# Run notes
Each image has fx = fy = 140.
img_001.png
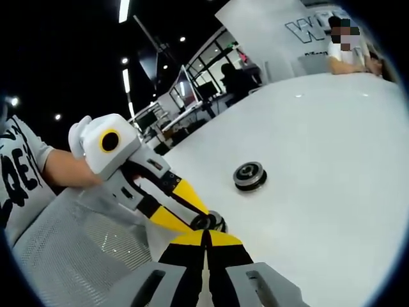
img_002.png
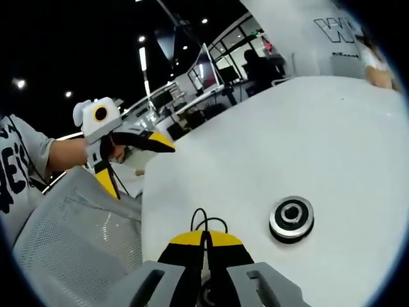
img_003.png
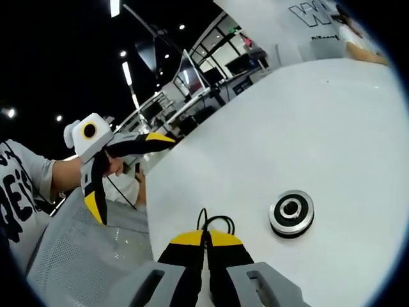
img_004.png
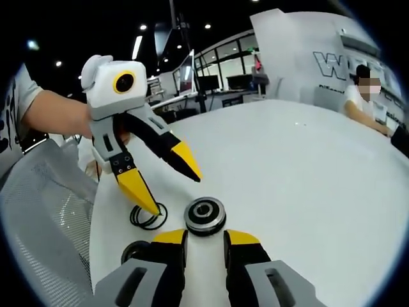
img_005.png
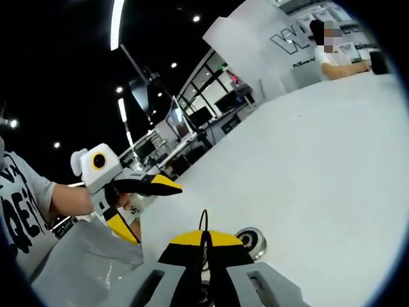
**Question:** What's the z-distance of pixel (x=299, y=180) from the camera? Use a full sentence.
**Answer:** Pixel (x=299, y=180) has a depth from the camera of 6.5 in.

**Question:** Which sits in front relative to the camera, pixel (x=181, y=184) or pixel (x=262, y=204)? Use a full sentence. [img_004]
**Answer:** Between pixel (x=181, y=184) and pixel (x=262, y=204), the lens is nearest to pixel (x=262, y=204).

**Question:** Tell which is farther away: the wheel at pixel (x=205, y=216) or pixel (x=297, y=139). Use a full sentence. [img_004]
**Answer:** Ranking the wheel at pixel (x=205, y=216) and pixel (x=297, y=139) by depth, the farther comes out as pixel (x=297, y=139).

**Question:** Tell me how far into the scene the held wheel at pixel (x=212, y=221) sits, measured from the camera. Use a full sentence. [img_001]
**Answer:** The held wheel at pixel (x=212, y=221) lies at roughly 5.3 in from the camera.

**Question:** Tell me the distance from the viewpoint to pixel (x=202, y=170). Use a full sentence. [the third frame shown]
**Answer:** The distance between the lens and pixel (x=202, y=170) is 10.4 in.

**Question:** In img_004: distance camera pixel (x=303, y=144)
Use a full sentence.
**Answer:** The camera is separated from pixel (x=303, y=144) by 8.9 in.

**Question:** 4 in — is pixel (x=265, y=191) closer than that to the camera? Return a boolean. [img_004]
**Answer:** False

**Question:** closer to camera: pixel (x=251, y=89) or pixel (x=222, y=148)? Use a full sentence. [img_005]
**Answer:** Between pixel (x=251, y=89) and pixel (x=222, y=148), the one that comes first in depth is pixel (x=222, y=148).

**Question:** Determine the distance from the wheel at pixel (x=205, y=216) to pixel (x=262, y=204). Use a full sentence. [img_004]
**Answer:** The segment joining the wheel at pixel (x=205, y=216) and pixel (x=262, y=204) has a length of 2.7 in.

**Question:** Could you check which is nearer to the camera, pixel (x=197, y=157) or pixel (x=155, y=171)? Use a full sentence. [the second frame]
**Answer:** Between pixel (x=197, y=157) and pixel (x=155, y=171), the lens is nearest to pixel (x=197, y=157).

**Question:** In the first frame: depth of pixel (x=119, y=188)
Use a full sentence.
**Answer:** The distance between the lens and pixel (x=119, y=188) is 5.4 in.

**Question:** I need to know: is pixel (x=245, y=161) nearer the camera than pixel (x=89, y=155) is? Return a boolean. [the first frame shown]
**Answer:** False

